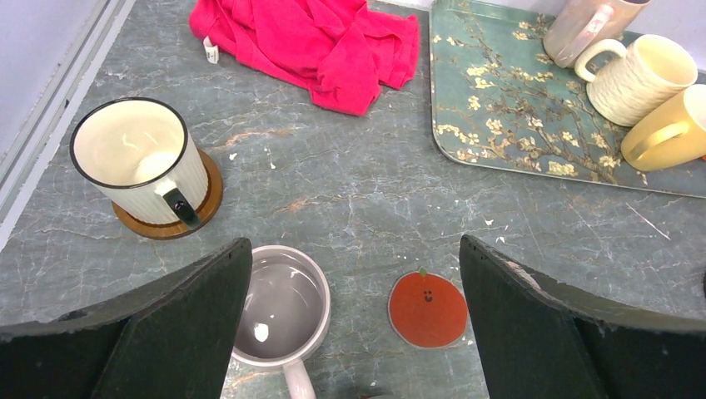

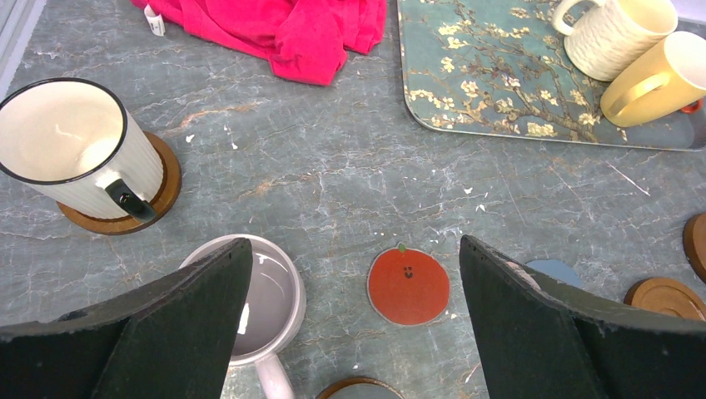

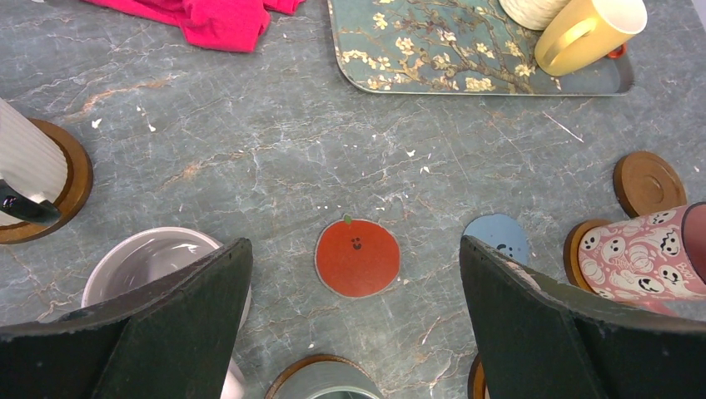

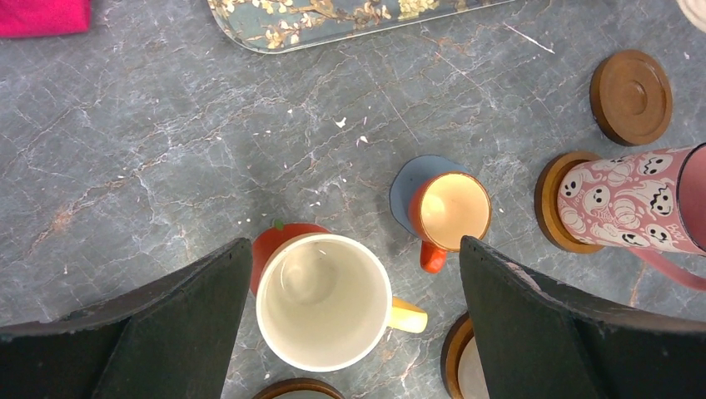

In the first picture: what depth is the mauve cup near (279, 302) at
0.355 meters.
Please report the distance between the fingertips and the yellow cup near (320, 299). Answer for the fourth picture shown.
0.170 meters.
